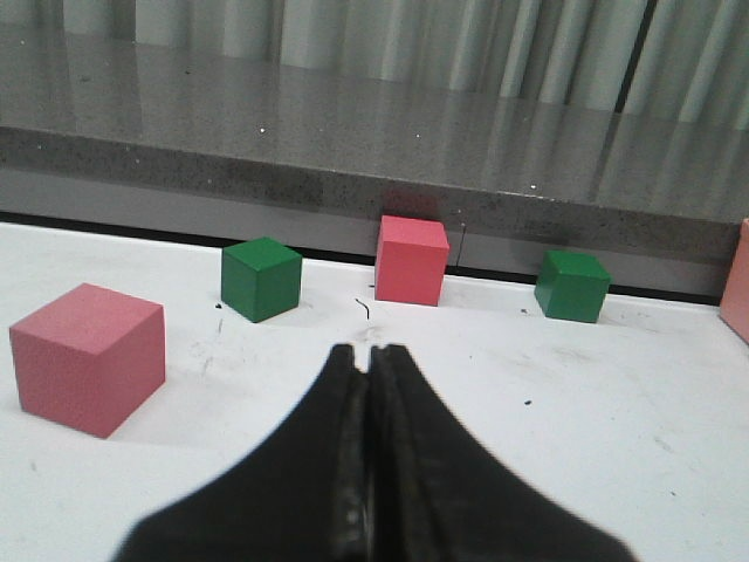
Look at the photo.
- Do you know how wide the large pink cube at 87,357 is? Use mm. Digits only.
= 95
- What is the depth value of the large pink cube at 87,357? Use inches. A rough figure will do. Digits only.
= 12
